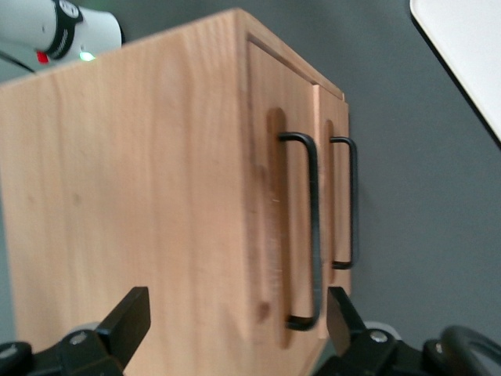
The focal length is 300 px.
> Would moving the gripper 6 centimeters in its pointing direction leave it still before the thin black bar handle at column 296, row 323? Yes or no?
yes
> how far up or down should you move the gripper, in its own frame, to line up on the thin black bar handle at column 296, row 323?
Shift 7.4 centimeters down.
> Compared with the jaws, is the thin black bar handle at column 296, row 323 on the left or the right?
The thin black bar handle at column 296, row 323? right.
